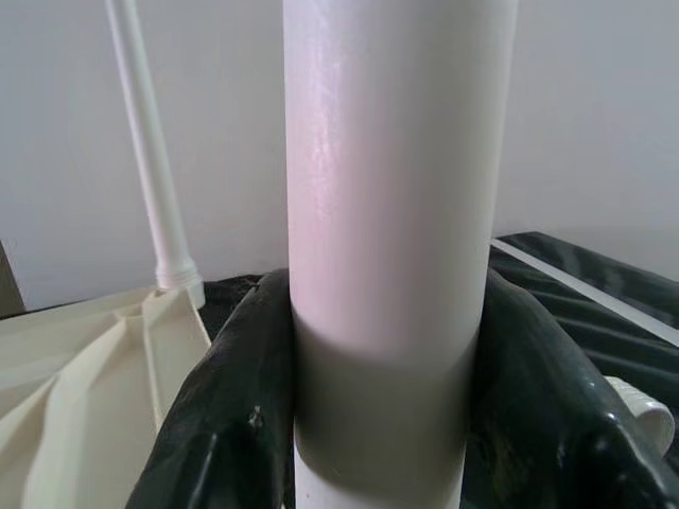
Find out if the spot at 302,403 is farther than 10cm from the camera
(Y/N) N
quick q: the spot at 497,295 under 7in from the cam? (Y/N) Y
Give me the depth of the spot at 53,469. Approx. 25.2cm
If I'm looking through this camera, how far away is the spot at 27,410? Approx. 29.8cm
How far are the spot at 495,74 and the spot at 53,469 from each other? Approx. 31.0cm
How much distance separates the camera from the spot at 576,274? Approx. 51.4cm
